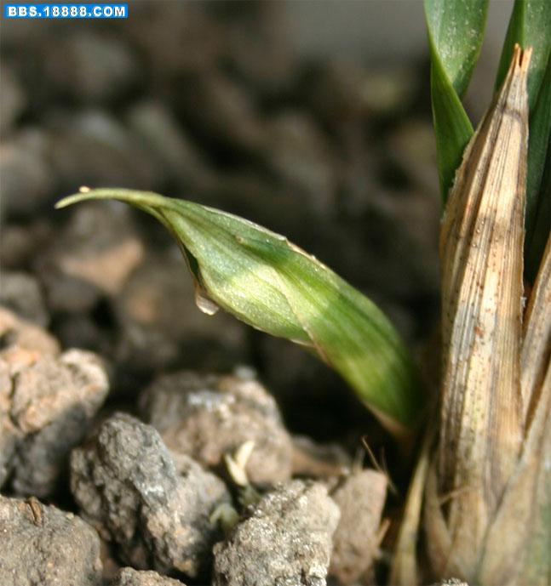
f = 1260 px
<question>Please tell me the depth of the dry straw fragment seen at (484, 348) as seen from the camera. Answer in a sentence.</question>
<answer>The dry straw fragment seen at (484, 348) has a depth from the camera of 0.123 m.</answer>
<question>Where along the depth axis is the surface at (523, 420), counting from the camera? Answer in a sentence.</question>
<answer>The image puts the surface at (523, 420) at a depth of 0.127 m.</answer>
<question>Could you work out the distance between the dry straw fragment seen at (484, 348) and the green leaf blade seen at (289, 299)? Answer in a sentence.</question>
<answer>The real-world distance between the dry straw fragment seen at (484, 348) and the green leaf blade seen at (289, 299) is approximately 0.020 m.</answer>
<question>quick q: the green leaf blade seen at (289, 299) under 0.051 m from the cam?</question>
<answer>nope</answer>
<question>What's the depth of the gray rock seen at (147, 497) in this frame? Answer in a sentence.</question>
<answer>The distance between the lens and the gray rock seen at (147, 497) is 0.117 m.</answer>
